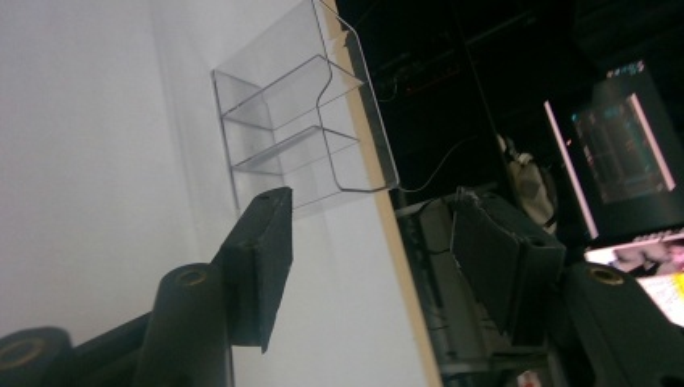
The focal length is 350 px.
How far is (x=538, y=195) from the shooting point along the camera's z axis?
1100 millimetres

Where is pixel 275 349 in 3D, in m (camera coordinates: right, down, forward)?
(-0.046, 0.108, 0.242)

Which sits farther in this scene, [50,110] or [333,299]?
[333,299]

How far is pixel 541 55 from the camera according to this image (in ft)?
5.606

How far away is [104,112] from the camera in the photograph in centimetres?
19.2

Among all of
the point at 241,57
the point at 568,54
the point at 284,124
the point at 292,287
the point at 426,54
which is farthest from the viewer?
the point at 426,54

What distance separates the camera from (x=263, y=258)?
71 millimetres

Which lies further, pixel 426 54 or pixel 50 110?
pixel 426 54

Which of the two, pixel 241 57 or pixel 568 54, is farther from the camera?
pixel 568 54

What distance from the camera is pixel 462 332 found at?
5.094ft

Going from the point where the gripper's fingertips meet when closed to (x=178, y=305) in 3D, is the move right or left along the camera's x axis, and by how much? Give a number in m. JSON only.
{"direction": "left", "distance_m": 0.035}

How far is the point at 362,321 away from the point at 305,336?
86mm

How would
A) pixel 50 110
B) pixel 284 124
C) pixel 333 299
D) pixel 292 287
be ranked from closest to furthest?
1. pixel 50 110
2. pixel 284 124
3. pixel 292 287
4. pixel 333 299

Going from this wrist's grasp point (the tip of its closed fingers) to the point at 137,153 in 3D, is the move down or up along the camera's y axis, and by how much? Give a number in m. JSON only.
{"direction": "up", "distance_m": 0.029}

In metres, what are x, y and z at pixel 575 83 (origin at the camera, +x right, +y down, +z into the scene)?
(1.046, -0.492, 1.557)

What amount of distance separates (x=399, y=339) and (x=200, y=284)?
36.9cm

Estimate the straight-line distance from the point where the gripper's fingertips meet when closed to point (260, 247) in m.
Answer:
0.050

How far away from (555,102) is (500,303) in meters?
1.740

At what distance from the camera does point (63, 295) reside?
154mm

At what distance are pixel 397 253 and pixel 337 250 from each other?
0.576 ft

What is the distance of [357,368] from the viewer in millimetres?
312

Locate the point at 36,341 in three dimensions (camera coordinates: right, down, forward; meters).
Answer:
(-0.044, 0.022, 0.051)

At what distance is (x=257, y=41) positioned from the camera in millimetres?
245

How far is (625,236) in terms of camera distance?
4.438 feet

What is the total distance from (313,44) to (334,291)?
0.680ft

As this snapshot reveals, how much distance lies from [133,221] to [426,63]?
78.91 inches

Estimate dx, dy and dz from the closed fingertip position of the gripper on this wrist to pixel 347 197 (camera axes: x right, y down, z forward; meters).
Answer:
(-0.005, -0.004, 0.115)
